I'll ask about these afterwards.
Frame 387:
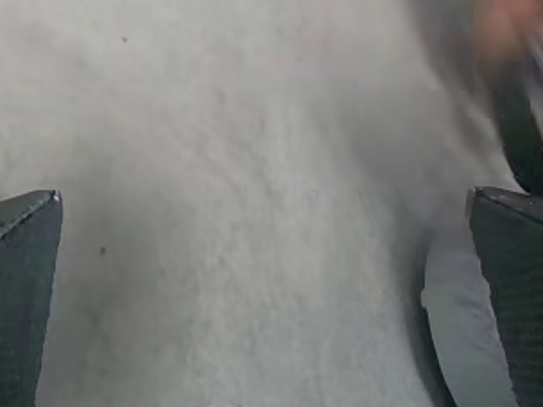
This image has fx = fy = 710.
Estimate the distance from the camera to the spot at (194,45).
About 16.7 centimeters.
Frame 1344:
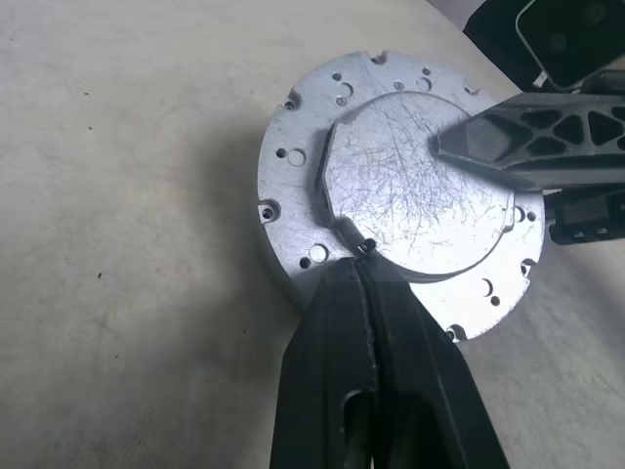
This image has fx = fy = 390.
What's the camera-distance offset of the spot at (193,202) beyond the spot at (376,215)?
About 3.2 centimeters.
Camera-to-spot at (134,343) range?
About 10.2 centimeters.
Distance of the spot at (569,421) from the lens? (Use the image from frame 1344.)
About 15.4 centimeters.
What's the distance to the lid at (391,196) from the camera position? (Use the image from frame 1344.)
About 10.6 centimeters.
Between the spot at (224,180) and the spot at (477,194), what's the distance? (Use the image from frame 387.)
About 6.5 centimeters.
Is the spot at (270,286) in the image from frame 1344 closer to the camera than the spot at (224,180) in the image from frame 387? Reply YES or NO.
YES.
